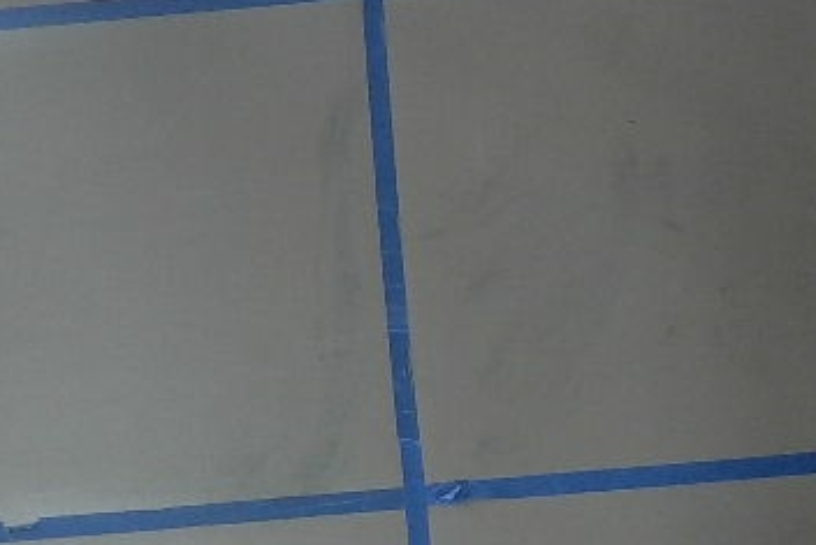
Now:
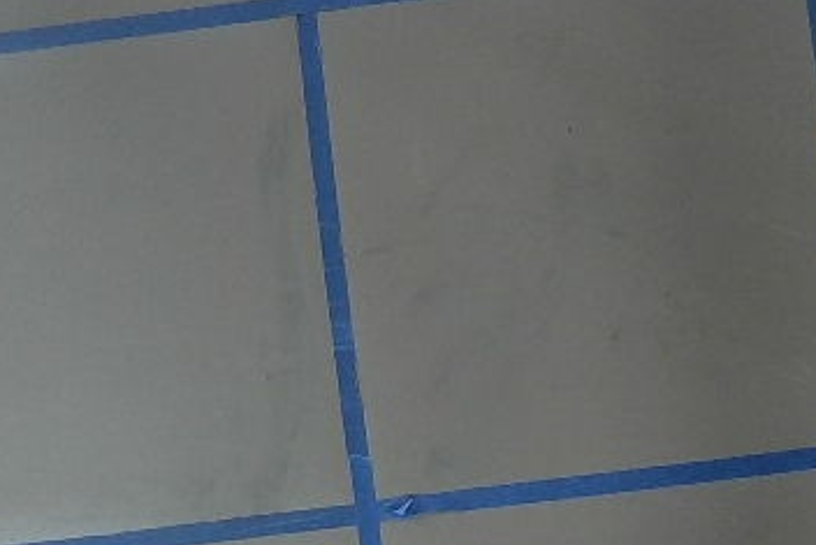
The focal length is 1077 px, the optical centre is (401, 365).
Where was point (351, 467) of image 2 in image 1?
[401, 450]
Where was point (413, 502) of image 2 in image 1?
[463, 487]
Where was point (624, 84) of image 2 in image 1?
[688, 77]
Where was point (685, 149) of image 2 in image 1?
[746, 145]
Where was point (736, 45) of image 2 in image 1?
[801, 42]
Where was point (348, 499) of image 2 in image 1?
[397, 482]
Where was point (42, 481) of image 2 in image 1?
[92, 453]
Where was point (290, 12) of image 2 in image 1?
out of view
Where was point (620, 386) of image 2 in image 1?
[673, 379]
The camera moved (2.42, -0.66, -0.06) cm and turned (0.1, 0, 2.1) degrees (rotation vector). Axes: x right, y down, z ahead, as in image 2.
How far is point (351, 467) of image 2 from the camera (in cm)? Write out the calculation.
Match in image 1: (401, 450)
Lens distortion: small
Without the rotation = (401, 450) rotated by (-0.1, 0, -2.1) degrees = (404, 452)
Shift in x = 404 - 351 = 53 px
Pixels from centre = 404 - 401 = 3 px
Depth = (focal length * move right - pixels from centre * move ahead) / shift = (1077 * 2.42 - 3 * (-0.06)) / 53 = (2606.34 - (-0.18)) / 53 = 2606.52 / 53 = 49.2 cm
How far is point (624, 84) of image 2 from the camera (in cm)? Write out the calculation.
Match in image 1: (688, 77)
Lens distortion: small
Without the rotation = (688, 77) rotated by (-0.1, 0, -2.1) degrees = (677, 69)
Shift in x = 677 - 624 = 53 px
Pixels from centre = 677 - 401 = 276 px
Depth = (focal length * move right - pixels from centre * move ahead) / shift = (1077 * 2.42 - 276 * (-0.06)) / 53 = (2606.34 - (-16.56)) / 53 = 2622.9 / 53 = 49.5 cm
